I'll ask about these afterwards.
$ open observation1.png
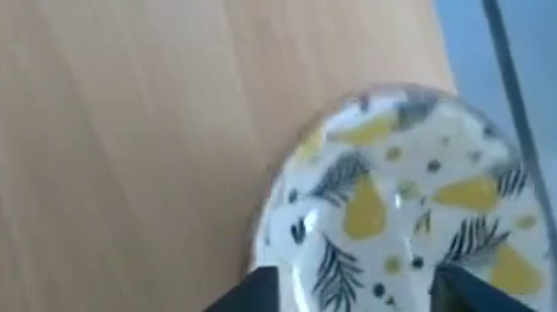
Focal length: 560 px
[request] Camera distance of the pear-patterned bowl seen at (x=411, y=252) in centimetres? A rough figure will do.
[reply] Around 22 centimeters.
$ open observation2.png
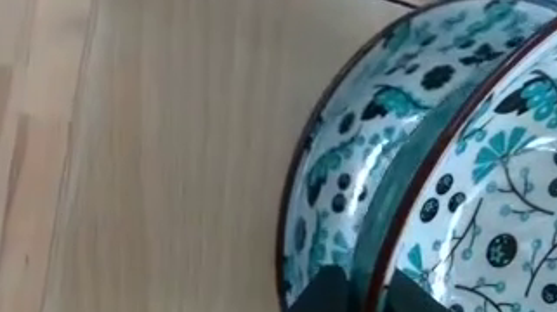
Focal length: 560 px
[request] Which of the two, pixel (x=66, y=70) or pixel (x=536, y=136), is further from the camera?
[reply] Pixel (x=66, y=70).
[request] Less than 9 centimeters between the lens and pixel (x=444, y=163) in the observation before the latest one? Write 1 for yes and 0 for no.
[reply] 0
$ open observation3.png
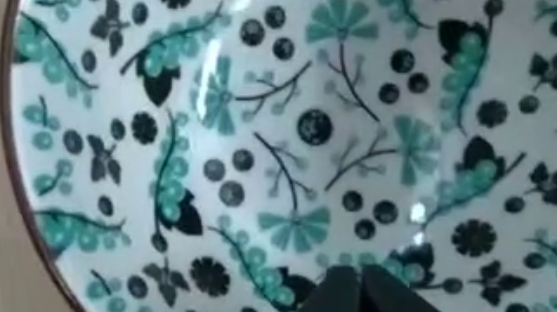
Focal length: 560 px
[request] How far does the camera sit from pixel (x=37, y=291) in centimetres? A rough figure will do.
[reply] Around 16 centimeters.
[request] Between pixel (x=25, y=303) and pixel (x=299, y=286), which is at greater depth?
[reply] Pixel (x=25, y=303).
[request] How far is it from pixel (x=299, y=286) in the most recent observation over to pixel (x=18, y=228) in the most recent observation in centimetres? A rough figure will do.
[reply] Around 8 centimeters.
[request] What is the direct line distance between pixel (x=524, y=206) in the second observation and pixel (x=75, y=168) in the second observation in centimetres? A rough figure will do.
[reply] Around 12 centimeters.
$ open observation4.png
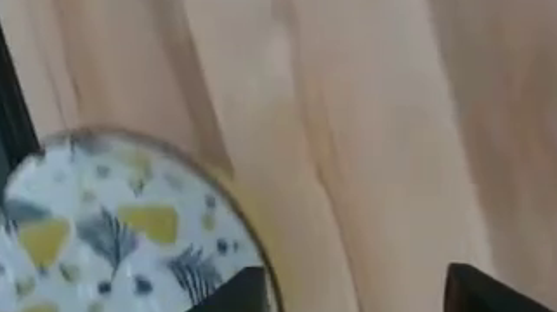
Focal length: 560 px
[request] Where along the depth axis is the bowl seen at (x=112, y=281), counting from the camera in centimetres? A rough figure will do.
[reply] Around 20 centimeters.
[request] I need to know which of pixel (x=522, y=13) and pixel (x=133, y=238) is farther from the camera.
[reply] Pixel (x=133, y=238).
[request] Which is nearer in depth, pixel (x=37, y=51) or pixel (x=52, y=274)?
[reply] Pixel (x=52, y=274).
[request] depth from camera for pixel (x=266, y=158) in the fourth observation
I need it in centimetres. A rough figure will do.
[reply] Around 21 centimeters.
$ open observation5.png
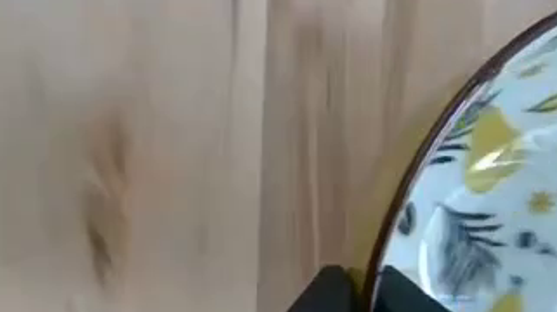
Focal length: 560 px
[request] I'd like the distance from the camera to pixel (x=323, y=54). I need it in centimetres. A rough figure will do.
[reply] Around 19 centimeters.
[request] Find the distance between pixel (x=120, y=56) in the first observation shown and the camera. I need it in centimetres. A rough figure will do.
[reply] Around 19 centimeters.
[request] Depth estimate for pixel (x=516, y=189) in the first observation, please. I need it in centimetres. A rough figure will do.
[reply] Around 21 centimeters.
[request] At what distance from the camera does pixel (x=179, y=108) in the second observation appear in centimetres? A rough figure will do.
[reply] Around 17 centimeters.
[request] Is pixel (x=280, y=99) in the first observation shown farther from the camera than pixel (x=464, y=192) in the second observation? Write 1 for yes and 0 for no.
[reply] 1
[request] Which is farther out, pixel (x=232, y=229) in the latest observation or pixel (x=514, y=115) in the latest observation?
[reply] Pixel (x=232, y=229) in the latest observation.
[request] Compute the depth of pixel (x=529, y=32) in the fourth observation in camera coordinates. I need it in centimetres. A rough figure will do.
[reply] Around 17 centimeters.
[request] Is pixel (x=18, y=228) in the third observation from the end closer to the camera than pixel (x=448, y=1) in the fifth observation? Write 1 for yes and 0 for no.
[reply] 1
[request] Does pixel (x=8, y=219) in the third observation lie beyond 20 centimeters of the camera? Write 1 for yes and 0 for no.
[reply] 0
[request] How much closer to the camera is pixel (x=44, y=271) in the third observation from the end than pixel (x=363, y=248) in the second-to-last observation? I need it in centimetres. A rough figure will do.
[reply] 4 centimeters.
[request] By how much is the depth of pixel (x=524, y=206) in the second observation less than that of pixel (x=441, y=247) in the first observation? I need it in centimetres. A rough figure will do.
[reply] 7 centimeters.
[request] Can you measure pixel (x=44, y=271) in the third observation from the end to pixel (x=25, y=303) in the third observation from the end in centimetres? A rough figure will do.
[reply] Around 1 centimeter.
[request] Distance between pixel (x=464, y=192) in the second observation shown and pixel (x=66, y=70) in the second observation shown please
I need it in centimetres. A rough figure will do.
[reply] Around 22 centimeters.
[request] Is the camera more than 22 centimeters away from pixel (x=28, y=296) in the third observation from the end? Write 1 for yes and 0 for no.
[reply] 0
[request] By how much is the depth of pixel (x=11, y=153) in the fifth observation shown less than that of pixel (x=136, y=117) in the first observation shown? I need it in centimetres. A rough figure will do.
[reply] 3 centimeters.
